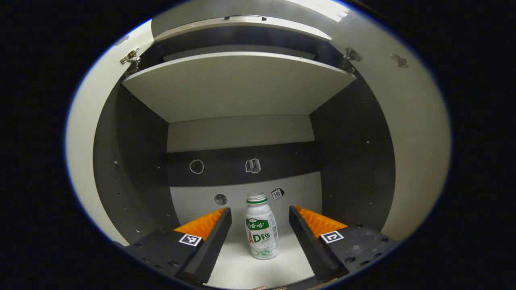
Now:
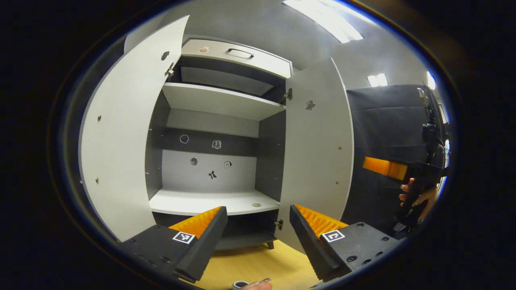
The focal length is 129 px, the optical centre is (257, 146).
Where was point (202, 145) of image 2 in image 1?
[229, 171]
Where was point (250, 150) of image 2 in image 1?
[309, 162]
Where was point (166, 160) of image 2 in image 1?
[179, 202]
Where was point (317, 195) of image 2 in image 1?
out of view
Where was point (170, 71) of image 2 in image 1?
[133, 58]
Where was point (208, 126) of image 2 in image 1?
[230, 138]
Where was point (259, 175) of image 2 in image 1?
[330, 199]
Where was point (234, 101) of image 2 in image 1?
[264, 76]
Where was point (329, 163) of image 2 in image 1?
out of view
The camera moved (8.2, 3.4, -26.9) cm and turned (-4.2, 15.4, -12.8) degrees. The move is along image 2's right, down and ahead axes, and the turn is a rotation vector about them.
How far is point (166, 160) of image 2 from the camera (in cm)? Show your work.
In image 1: (179, 202)
Lens distortion: too large to triangulate
Estimated depth ≈ 51.2 cm
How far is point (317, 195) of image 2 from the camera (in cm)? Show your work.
In image 1: out of view, so can't triangulate
Estimated depth ≈ 31.9 cm
